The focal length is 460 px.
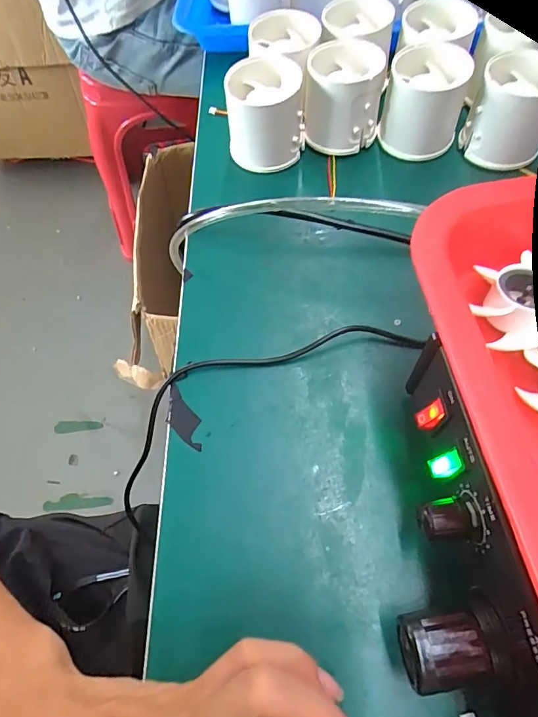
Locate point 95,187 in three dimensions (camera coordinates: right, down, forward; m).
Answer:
(-0.537, -0.528, 1.430)

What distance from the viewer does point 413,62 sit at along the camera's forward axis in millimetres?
320

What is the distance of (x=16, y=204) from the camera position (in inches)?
57.24

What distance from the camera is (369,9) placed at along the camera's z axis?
36.5 cm

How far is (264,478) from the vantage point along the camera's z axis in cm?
23.7

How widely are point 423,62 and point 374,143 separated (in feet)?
0.190

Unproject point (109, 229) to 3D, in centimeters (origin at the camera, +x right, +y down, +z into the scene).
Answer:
(-46.9, -38.1, 136.0)

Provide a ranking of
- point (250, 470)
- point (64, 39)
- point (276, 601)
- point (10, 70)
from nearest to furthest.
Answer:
point (276, 601) < point (250, 470) < point (64, 39) < point (10, 70)

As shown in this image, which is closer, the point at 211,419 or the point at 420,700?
the point at 420,700

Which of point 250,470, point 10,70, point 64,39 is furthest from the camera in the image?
point 10,70

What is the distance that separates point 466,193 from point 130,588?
0.352 m

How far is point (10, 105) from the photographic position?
1.230m

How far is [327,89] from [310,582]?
0.298 metres

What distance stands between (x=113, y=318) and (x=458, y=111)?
1308 mm

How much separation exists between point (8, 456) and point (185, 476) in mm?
938

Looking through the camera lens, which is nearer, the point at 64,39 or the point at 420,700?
the point at 420,700

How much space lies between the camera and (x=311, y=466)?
238mm

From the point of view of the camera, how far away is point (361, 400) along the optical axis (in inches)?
10.03

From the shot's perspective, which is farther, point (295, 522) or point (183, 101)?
point (183, 101)

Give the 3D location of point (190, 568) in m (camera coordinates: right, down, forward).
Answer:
(-0.038, 0.101, 0.219)

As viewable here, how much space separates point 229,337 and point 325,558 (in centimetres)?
13.2

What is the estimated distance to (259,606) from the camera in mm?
212

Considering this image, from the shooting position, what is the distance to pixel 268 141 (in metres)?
0.328
